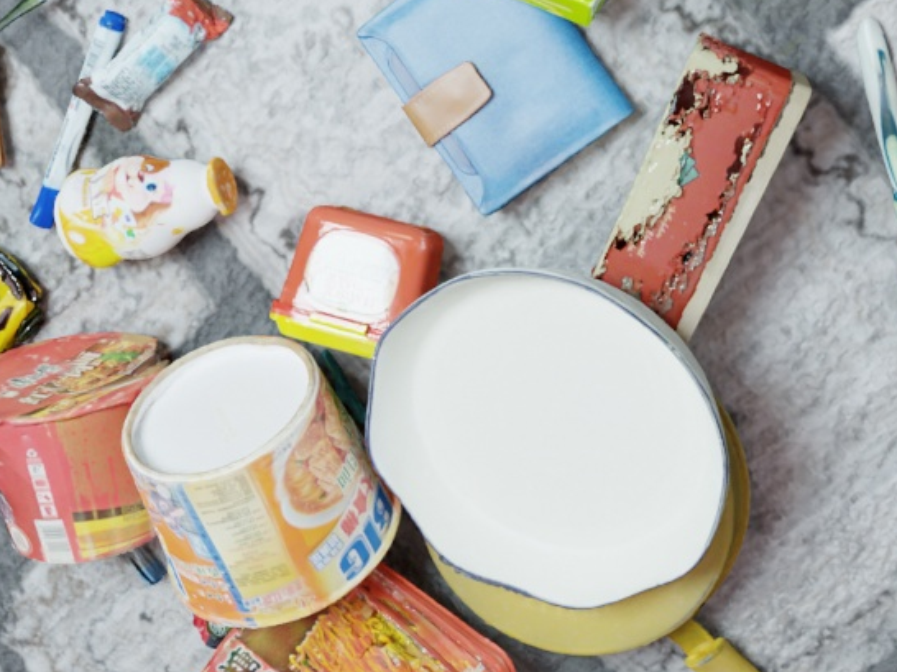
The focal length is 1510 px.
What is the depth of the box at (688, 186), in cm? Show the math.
Edge pixels: (761, 58), (648, 307)
Real span across the line of sight: about 14.7 cm
Apparent span = sqrt((761 - 648)^2 + (307 - 58)^2) = 273 px
Depth = focal length * real span / apparent span = 1510 * 14.7 / 273 = 81.3 cm
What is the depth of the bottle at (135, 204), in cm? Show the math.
Edge pixels: (55, 224), (237, 187)
Real span across the line of sight: about 11.4 cm
Apparent span = sqrt((237 - 55)^2 + (224 - 187)^2) = 186 px
Depth = focal length * real span / apparent span = 1510 * 11.4 / 186 = 92.5 cm
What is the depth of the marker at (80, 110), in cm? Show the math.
Edge pixels: (117, 12), (34, 226)
Real span across the line of sight: about 14.4 cm
Apparent span = sqrt((117 - 34)^2 + (226 - 12)^2) = 230 px
Depth = focal length * real span / apparent span = 1510 * 14.4 / 230 = 94.5 cm
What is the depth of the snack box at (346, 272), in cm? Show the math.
Edge pixels: (297, 240), (438, 281)
Real span across the line of sight: about 8.6 cm
Apparent span = sqrt((438 - 297)^2 + (281 - 240)^2) = 147 px
Depth = focal length * real span / apparent span = 1510 * 8.6 / 147 = 88.3 cm
